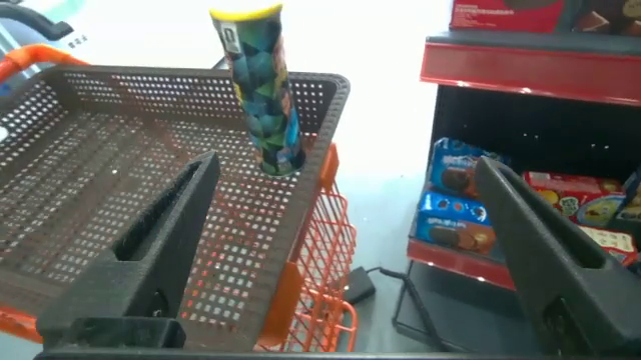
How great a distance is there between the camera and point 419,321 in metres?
0.943

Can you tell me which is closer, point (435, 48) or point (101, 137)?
point (435, 48)

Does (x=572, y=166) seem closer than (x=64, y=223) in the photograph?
No

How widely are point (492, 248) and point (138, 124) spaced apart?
63.7 cm

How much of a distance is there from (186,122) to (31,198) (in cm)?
23.1

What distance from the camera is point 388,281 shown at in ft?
3.522

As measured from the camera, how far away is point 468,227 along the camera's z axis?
56.6cm

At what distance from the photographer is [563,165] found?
2.030ft

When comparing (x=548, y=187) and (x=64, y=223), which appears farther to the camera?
(x=548, y=187)

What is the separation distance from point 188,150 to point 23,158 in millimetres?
266

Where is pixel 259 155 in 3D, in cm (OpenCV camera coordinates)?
(-7.3, -3.7, 39.6)

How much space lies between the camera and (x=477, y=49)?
1.052 feet

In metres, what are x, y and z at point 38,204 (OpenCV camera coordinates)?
(-0.380, 0.025, 0.435)

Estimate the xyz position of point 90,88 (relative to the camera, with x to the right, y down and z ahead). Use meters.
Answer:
(-0.378, -0.161, 0.531)

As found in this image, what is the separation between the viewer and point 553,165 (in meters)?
0.628

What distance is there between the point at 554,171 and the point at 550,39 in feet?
1.387

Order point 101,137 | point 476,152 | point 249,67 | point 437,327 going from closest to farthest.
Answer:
1. point 249,67
2. point 101,137
3. point 476,152
4. point 437,327

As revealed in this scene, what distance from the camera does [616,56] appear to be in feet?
0.922

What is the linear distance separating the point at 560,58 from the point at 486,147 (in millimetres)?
414

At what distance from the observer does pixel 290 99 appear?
14.09 inches

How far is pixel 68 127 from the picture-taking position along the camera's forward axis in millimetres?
535

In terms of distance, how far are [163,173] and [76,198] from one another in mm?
118

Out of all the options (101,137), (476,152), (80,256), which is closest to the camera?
(80,256)
